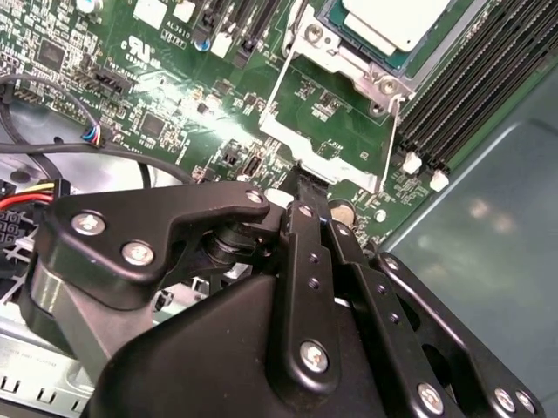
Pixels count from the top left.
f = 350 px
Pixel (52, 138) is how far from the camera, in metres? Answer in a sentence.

Pixel (52, 138) has a depth from the camera of 0.210 meters.

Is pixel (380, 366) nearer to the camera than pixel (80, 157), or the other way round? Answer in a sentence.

Of pixel (80, 157) and pixel (380, 366), nearest the camera position is pixel (380, 366).

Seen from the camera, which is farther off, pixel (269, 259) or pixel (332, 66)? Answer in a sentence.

Given pixel (269, 259) and pixel (332, 66), the farther one from the lens is pixel (332, 66).

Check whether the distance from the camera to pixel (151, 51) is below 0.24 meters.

yes

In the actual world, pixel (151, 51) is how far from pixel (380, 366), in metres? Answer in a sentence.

Measured point to point, pixel (151, 51) and pixel (380, 366) are 0.173 meters apart.

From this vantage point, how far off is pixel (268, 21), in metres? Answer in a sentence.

The photo places pixel (268, 21) at a depth of 0.165 meters.

